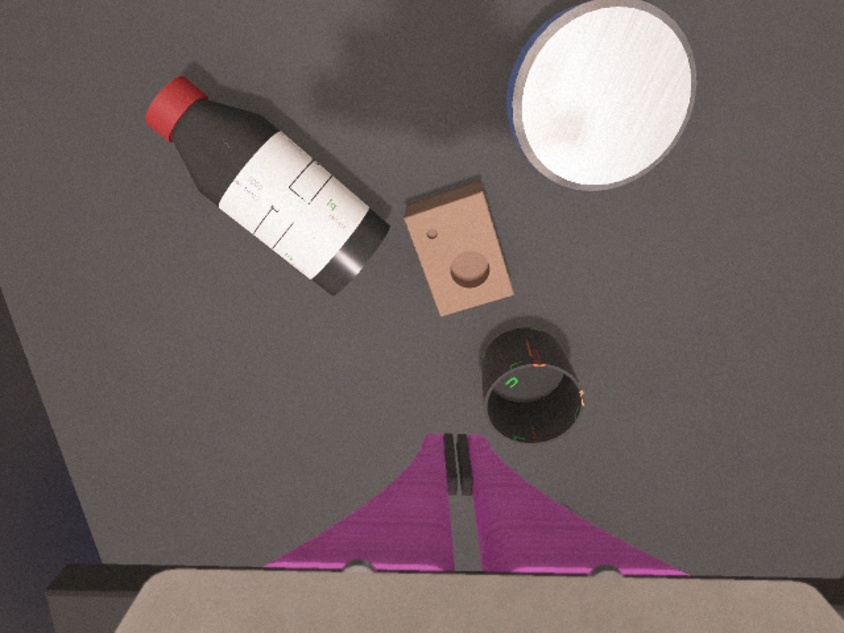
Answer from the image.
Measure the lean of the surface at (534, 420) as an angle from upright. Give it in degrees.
Approximately 2 degrees.

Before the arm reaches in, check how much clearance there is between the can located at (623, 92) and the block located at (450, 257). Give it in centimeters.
Approximately 3 centimeters.

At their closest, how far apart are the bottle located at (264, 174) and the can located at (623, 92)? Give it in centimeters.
Approximately 8 centimeters.

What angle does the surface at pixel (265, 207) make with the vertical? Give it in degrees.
Approximately 88 degrees.

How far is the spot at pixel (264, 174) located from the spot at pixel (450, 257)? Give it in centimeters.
Approximately 11 centimeters.

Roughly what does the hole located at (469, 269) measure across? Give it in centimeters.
Approximately 2 centimeters.

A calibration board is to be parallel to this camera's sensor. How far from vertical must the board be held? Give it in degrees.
Approximately 63 degrees.

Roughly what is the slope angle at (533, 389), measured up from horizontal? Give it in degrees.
Approximately 0 degrees.

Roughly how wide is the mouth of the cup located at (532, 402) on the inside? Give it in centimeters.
Approximately 5 centimeters.

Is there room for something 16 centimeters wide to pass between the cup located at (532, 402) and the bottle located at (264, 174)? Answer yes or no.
No.

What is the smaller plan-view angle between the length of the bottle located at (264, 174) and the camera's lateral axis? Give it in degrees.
Approximately 42 degrees.

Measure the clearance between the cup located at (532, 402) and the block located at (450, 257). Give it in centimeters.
Approximately 3 centimeters.

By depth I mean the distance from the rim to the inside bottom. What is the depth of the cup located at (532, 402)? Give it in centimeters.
Approximately 4 centimeters.

